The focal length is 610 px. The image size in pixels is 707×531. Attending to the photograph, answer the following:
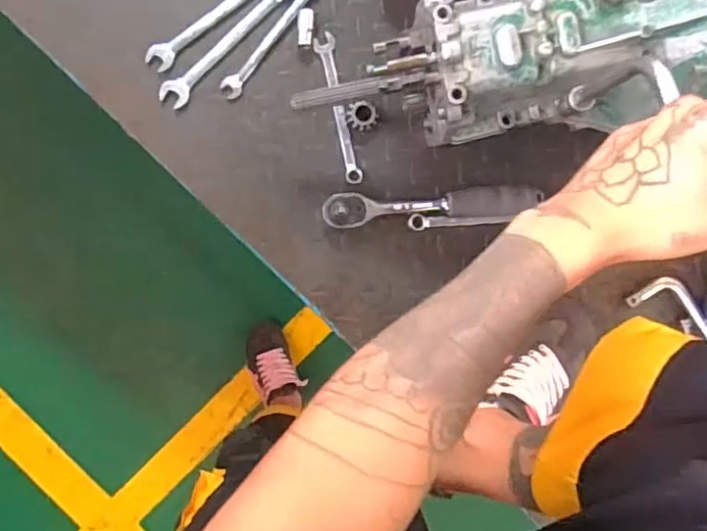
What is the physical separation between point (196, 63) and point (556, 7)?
0.377 meters

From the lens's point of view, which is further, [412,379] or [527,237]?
[527,237]

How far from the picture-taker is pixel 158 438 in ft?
4.663

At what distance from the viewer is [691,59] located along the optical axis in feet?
1.714

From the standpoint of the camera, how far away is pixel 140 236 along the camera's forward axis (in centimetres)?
146.3

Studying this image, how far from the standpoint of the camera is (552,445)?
0.516m

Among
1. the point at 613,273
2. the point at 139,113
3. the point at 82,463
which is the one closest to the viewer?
the point at 139,113

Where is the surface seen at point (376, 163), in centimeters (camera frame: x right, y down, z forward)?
(2.4, -12.0, 71.9)

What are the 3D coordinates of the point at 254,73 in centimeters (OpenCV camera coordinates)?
(-11.4, -21.9, 68.7)

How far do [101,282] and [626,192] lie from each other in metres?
1.357

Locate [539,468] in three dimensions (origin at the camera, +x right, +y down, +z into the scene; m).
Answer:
(0.150, 0.165, 0.521)

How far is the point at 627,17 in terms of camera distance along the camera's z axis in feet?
1.769

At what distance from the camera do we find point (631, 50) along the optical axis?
538 millimetres

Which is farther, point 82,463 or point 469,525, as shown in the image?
point 82,463

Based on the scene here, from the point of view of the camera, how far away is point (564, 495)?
1.614 ft

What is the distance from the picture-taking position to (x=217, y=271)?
143.9 centimetres

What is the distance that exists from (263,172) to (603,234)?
440 mm

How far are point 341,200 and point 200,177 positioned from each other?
16.5 cm

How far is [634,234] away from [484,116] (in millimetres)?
292

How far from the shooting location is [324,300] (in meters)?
0.703

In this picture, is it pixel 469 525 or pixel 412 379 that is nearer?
pixel 412 379

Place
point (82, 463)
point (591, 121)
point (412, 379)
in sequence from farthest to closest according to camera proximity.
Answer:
point (82, 463)
point (591, 121)
point (412, 379)

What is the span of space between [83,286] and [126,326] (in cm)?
14.4
